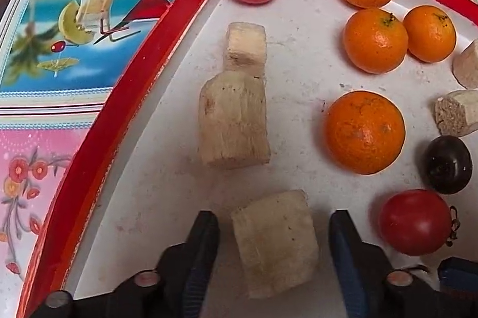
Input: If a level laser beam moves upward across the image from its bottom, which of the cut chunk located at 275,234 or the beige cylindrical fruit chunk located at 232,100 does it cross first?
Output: The cut chunk.
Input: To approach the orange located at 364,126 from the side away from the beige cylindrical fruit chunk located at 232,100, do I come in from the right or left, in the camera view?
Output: Right.
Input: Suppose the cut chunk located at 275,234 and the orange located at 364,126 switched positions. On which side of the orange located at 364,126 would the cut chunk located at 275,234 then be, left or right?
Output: Right.
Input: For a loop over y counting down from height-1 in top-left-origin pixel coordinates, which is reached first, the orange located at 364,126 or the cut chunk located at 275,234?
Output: The cut chunk.
